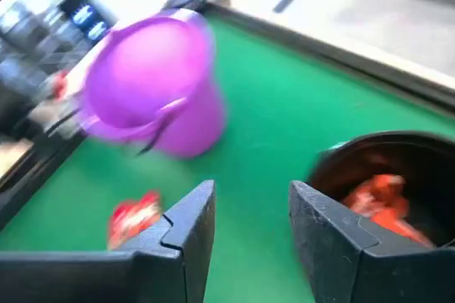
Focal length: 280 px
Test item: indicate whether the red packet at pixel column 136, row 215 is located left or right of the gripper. The answer is left.
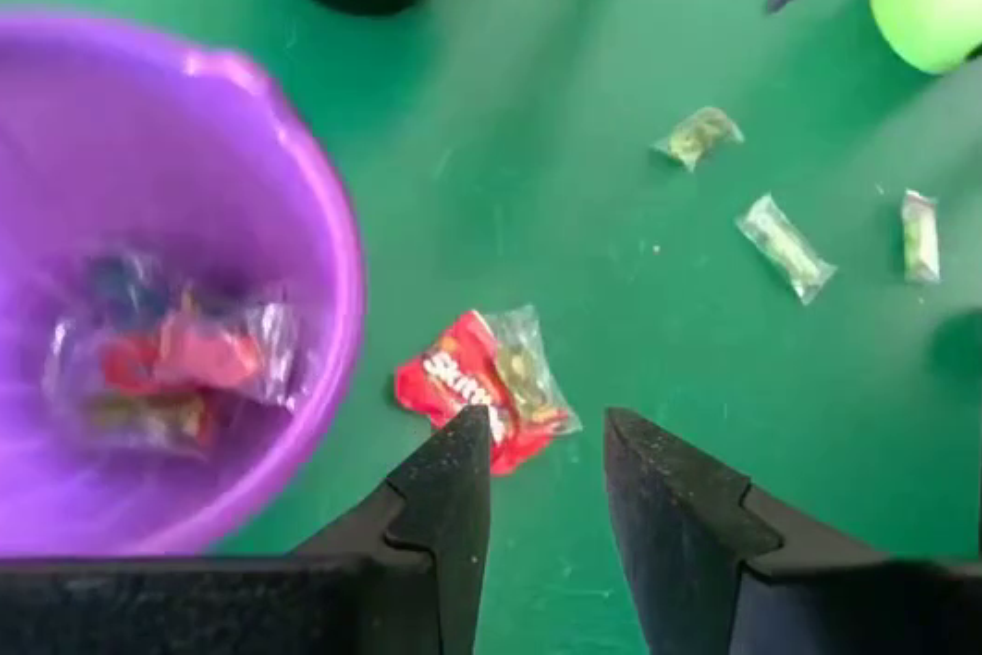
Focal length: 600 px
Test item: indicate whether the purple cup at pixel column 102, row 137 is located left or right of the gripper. The answer is left.
